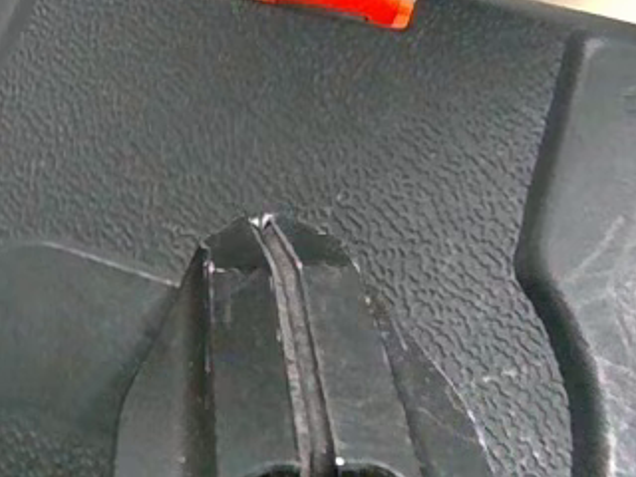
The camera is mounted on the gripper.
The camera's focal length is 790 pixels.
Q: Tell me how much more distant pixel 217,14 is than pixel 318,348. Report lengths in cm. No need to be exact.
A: Close to 5 centimetres.
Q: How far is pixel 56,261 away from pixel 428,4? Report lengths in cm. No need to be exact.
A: Around 7 centimetres, point to point.
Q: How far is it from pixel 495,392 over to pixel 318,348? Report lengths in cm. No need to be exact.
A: Approximately 4 centimetres.
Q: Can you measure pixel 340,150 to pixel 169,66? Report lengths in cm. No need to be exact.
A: The distance is about 3 centimetres.
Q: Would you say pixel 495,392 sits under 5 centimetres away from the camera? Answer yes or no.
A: no
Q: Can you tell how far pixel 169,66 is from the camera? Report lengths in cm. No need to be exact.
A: About 11 centimetres from the camera.
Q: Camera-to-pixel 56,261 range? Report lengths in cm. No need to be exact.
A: It's about 10 centimetres away.
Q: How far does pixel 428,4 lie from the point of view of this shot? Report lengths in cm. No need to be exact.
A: Pixel 428,4 sits about 12 centimetres away.
